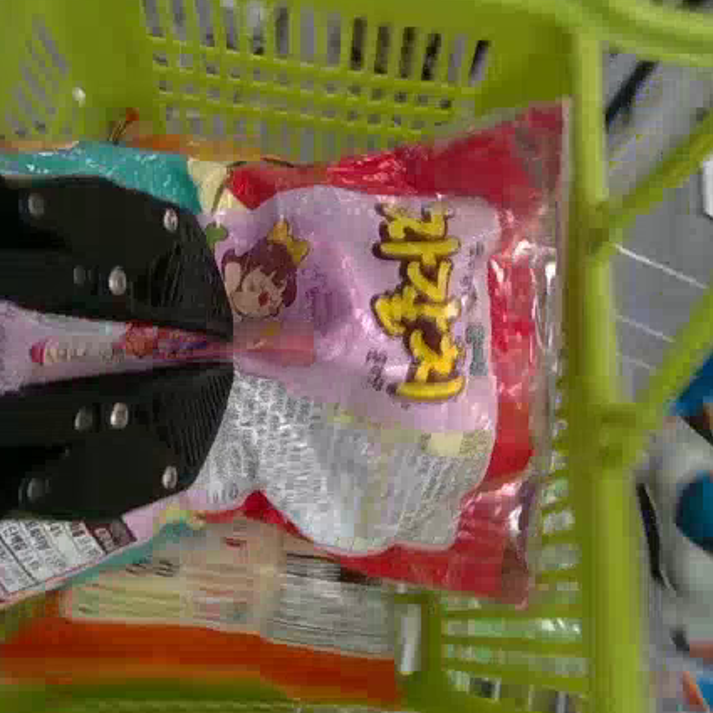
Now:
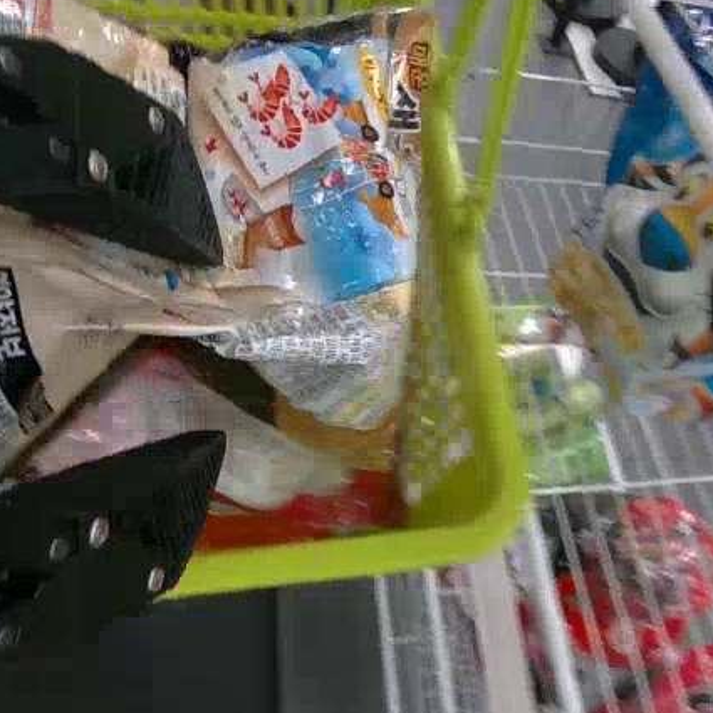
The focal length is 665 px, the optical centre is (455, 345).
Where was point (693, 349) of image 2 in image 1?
[697, 650]
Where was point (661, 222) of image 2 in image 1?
[711, 490]
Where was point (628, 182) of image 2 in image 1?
[694, 422]
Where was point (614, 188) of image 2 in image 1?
[678, 423]
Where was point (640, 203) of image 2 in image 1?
[697, 455]
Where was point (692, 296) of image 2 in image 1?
out of view
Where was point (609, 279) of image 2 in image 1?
[635, 517]
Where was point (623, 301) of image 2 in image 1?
[641, 550]
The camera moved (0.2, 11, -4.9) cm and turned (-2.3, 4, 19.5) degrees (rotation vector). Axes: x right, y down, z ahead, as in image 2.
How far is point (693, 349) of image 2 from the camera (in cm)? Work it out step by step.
Match in image 1: (697, 650)
Lens distortion: small
With the camera's turn undone = (697, 650) rotated by (2.3, -4, -19.5) degrees = (722, 525)
Disparity in y = 525 - 349 = 176 px
Pixels from centre = 525 - 345 = 180 px
Depth = (focal length * move down - pixels from centre * move ahead) / disparity = (665 * 11 - 180 * (-4.9)) / 176 = (7315 - (-882)) / 176 = 8197 / 176 = 46.6 cm
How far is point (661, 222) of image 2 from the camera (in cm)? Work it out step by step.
Match in image 1: (711, 490)
Lens distortion: small
With the camera's turn undone = (711, 490) rotated by (2.3, -4, -19.5) degrees = (687, 377)
Disparity in y = 377 - 222 = 155 px
Pixels from centre = 377 - 345 = 32 px
Depth = (focal length * move down - pixels from centre * move ahead) / disparity = (665 * 11 - 32 * (-4.9)) / 155 = (7315 - (-156.8)) / 155 = 7471.8 / 155 = 48.2 cm
